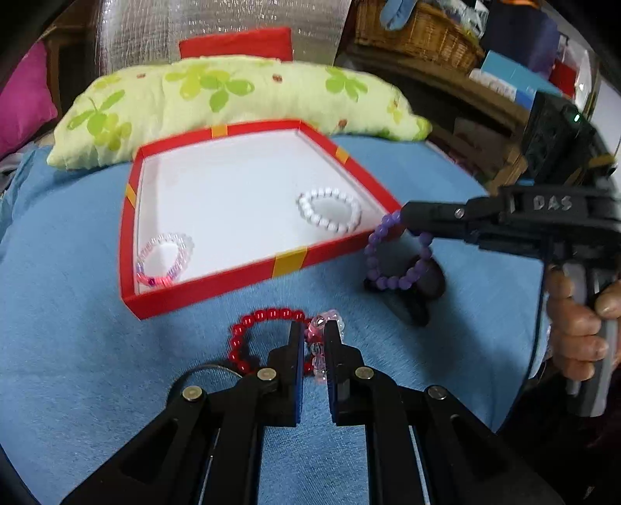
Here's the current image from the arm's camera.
1. Judging by depth only, is the spot at pixel 140,357 nearer to the viewer than the spot at pixel 167,190?
yes
2. Judging by depth only, is the spot at pixel 198,385 nearer to the viewer than the spot at pixel 184,134?
yes
3. Judging by depth only, is the spot at pixel 199,304 nearer to the viewer than the spot at pixel 335,284?
yes
4. Checking: how far is the spot at pixel 184,134 from the spot at pixel 295,454?
39.4 cm
5. how far away is the spot at pixel 295,454 from the camera in this shot
11.6 cm
6. What's the 3D distance the spot at pixel 335,284 to the spot at pixel 198,385?
13.2 cm
7. How distant is the spot at pixel 167,190 from the spot at pixel 140,357?
19.1 cm
